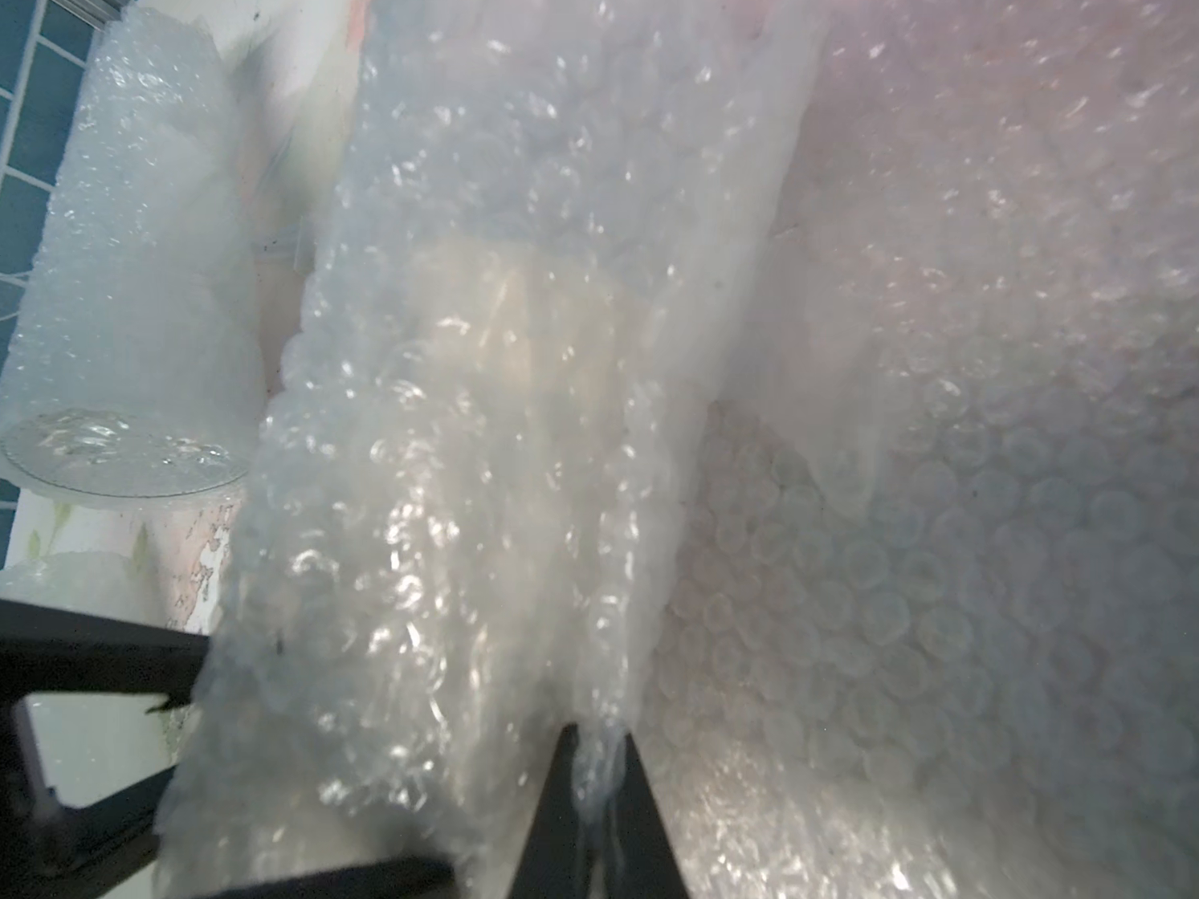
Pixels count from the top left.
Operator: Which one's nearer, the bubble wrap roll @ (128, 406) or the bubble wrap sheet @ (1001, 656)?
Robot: the bubble wrap sheet
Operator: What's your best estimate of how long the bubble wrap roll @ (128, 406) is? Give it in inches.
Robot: About 9.2in, I think.
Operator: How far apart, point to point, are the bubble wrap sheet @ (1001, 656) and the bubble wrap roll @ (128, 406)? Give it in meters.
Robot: It comes to 0.283m.
